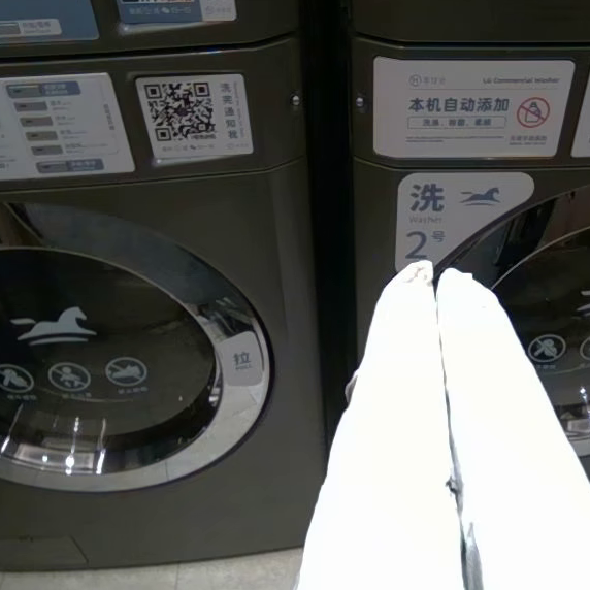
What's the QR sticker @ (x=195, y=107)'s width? Approximately 100mm.
